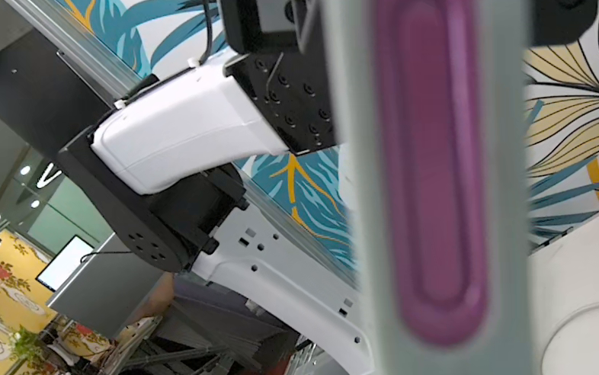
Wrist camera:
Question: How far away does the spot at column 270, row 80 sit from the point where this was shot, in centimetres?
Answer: 30.4 cm

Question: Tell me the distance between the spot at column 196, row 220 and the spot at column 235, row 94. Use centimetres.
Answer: 14.2 cm

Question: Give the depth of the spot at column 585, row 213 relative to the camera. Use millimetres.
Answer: 670 mm

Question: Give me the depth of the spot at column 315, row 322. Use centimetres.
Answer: 45.8 cm

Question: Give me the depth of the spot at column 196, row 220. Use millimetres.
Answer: 437 mm

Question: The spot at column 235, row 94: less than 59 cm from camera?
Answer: yep

